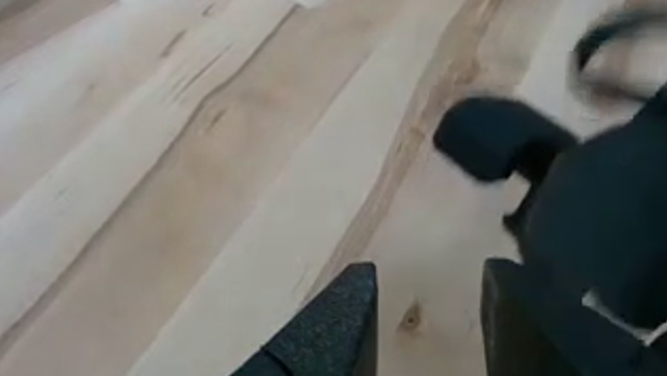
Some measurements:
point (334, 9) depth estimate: 42.8 centimetres
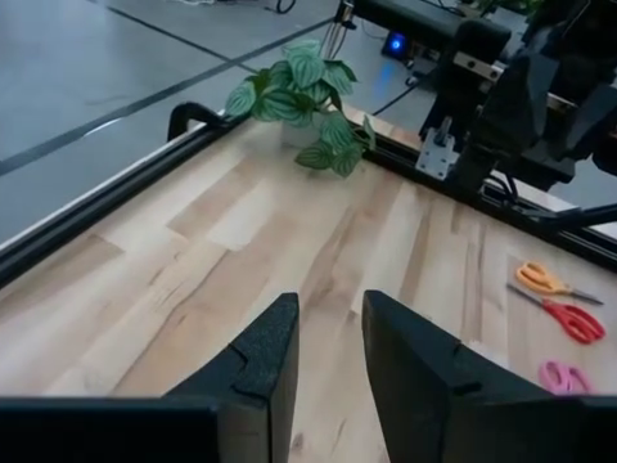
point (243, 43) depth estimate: 336.2 centimetres
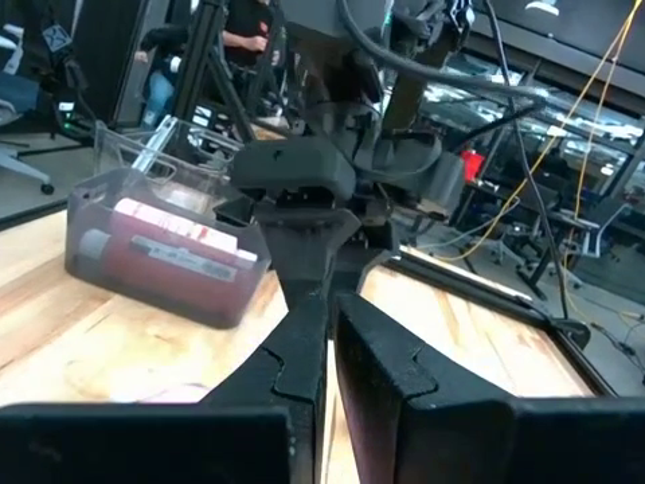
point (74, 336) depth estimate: 32.7 centimetres
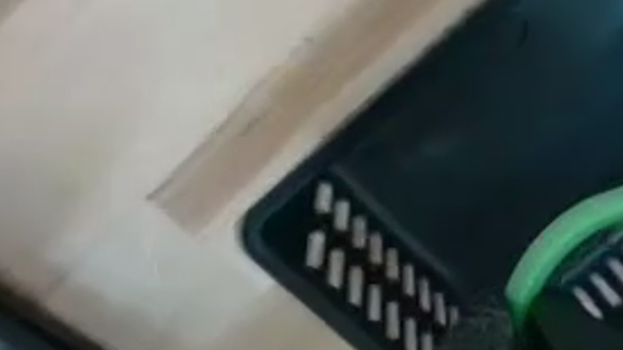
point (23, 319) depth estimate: 21.5 centimetres
